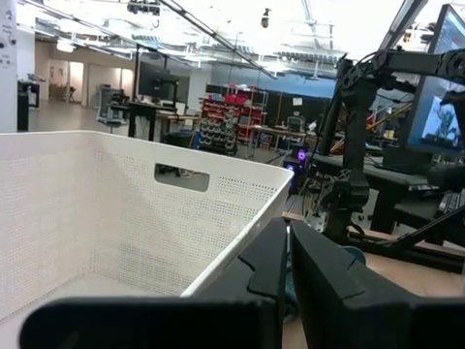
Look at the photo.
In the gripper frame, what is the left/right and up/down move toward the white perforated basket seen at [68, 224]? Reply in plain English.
The gripper should go 25.7 centimeters left and 13.8 centimeters down.
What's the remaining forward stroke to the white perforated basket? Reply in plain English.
25.8 centimeters or so.
